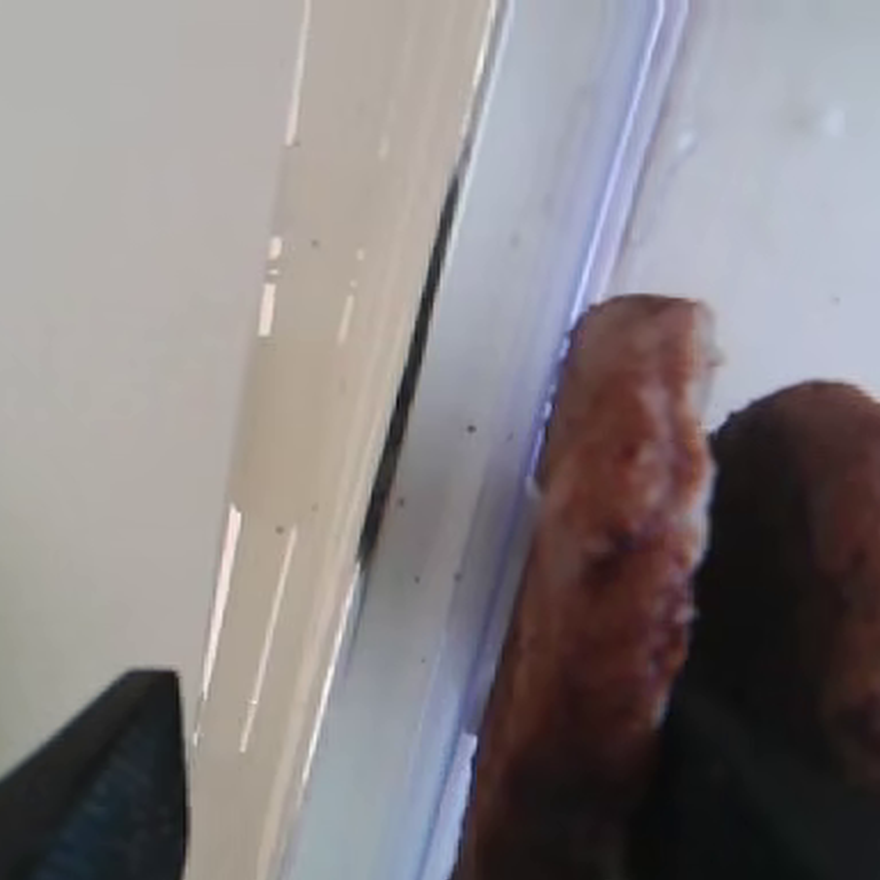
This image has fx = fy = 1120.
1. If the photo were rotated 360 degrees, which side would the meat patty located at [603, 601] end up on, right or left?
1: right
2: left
1
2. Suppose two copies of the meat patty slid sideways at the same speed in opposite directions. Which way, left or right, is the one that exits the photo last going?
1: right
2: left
2
